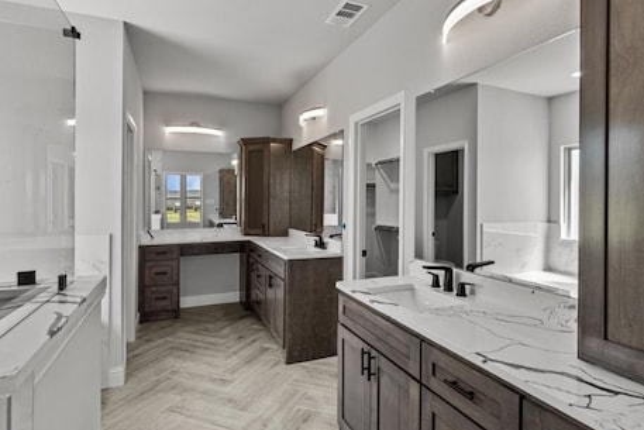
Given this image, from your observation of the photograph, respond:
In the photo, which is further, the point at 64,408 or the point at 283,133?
the point at 283,133

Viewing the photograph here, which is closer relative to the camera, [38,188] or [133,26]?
[38,188]

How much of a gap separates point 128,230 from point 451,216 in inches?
116

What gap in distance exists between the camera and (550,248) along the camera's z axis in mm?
1693

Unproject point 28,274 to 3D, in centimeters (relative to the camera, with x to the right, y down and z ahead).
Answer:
(-90, 18, 130)

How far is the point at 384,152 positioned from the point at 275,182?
2.28 m

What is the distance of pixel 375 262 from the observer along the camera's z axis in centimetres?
328

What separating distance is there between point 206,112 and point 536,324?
4.99 meters

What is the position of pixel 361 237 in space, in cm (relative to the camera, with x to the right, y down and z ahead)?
(34, 19, 347)

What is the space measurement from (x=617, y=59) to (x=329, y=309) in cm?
302

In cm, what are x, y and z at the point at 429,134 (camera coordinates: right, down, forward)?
(66, -49, 254)

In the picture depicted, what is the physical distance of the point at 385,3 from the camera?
3009mm

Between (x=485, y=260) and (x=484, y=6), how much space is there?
4.20 ft

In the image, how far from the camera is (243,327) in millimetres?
4633

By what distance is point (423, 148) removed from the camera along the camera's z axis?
2.61 metres

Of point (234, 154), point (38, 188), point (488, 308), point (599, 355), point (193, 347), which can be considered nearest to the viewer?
point (599, 355)

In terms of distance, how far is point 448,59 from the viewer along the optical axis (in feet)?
7.95

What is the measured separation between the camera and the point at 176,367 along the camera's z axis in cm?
352

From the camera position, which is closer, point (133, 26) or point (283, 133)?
point (133, 26)

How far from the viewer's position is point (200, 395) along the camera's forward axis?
2999 millimetres

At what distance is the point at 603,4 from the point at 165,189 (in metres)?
5.16

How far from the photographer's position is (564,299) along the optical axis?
5.37 feet

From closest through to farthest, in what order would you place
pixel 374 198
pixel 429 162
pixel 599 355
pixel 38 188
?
1. pixel 599 355
2. pixel 38 188
3. pixel 429 162
4. pixel 374 198
